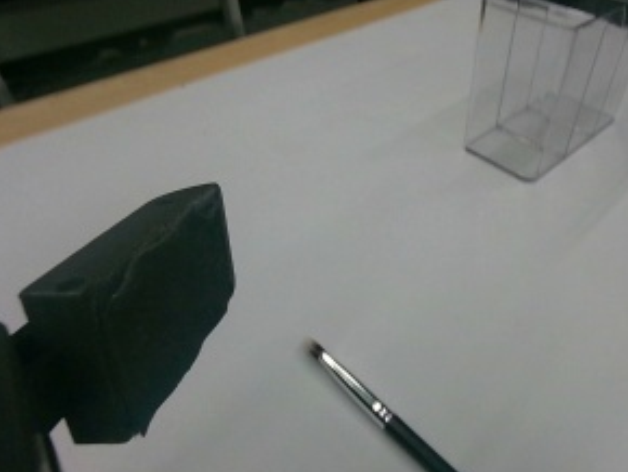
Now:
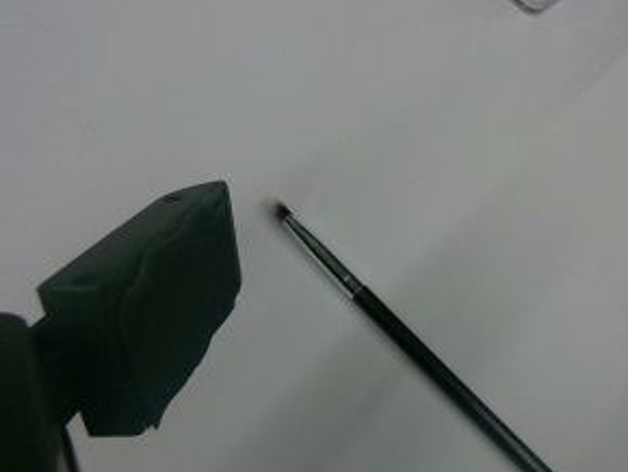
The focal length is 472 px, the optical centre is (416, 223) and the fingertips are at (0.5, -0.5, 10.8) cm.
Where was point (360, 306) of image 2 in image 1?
[392, 436]
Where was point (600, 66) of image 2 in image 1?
[595, 216]
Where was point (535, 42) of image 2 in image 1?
[533, 203]
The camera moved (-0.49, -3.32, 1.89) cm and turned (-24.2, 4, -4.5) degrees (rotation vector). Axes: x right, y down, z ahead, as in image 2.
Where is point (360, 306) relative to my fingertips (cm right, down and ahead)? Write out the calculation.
Match in image 1: (392, 436)
Lens distortion: small
With the camera's turn undone = (392, 436) rotated by (24.2, -4, 4.5) degrees = (354, 221)
Disparity in y = 221 - 306 = -85 px
Pixels from centre = 221 - 223 = -2 px
Depth = (focal length · move down - pixels from centre · move ahead) / disparity = (472 · (-3.32) - (-2) · 1.89) / (-85) = (-1567.04 - (-3.78)) / (-85) = -1563.26 / (-85) = 18.4 cm
Right of the camera = (x - centre x) · depth / focal length = (360 - 416) · 18.4 / 472 = -2.2 cm
Down from the camera = (y - centre y) · depth / focal length = (306 - 223) · 18.4 / 472 = 3.2 cm
Offset = (right, down, depth) - fingertips = (-2.2, 3.2, 18.4) - (0.5, -0.5, 10.8) = (-2.7, 3.7, 7.6) cm
Would closing now pinch that exact spot? no
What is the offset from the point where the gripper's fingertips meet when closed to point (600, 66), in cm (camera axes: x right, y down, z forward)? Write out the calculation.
Match in image 1: (595, 216)
Lens distortion: small
With the camera's turn undone = (595, 216) rotated by (24.2, -4, 4.5) degrees = (581, 20)
Disparity in y = 20 - 66 = -46 px
Pixels from centre = 20 - 223 = -203 px
Depth = (focal length · move down - pixels from centre · move ahead) / disparity = (472 · (-3.32) - (-203) · 1.89) / (-46) = (-1567.04 - (-383.67)) / (-46) = -1183.37 / (-46) = 25.7 cm
Right of the camera = (x - centre x) · depth / focal length = (600 - 416) · 25.7 / 472 = 10.0 cm
Down from the camera = (y - centre y) · depth / focal length = (66 - 223) · 25.7 / 472 = -8.5 cm
Offset = (right, down, depth) - fingertips = (10.0, -8.5, 25.7) - (0.5, -0.5, 10.8) = (9.5, -8.0, 14.9) cm
Would closing now pinch that exact spot? no
